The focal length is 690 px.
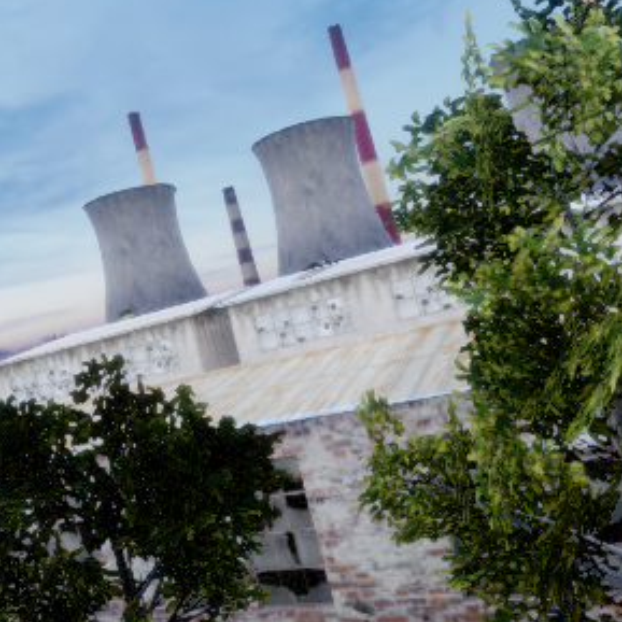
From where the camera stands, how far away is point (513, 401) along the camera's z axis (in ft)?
22.8

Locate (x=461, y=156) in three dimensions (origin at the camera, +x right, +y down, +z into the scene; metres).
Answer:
(1.47, -1.57, 7.09)

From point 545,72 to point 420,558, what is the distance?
9.64 meters

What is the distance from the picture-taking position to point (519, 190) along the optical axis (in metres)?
7.59

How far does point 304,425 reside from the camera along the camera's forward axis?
1413 cm

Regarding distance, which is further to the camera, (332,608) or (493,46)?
(332,608)

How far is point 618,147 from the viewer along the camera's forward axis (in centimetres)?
729

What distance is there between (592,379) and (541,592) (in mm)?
2196

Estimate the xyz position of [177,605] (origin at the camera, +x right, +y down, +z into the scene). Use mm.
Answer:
(-2097, 4495, 10557)

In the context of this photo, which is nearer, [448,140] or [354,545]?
[448,140]

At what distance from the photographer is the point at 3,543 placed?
327 inches

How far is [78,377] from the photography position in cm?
1141

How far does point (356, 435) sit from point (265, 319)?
29.9 metres

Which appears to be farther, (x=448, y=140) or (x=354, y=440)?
(x=354, y=440)

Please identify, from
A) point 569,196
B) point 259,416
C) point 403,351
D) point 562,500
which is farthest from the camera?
point 403,351

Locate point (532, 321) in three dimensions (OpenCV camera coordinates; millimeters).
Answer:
(2145, 94, 7130)

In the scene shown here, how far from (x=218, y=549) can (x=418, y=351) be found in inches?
297

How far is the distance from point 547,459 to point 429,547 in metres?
6.30

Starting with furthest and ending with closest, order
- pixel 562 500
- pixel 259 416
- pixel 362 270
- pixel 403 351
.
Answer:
pixel 362 270 > pixel 403 351 > pixel 259 416 > pixel 562 500

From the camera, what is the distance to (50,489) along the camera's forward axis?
920 centimetres

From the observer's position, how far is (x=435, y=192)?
26.8 ft

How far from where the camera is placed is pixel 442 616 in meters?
13.6

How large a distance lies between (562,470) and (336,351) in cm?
1200
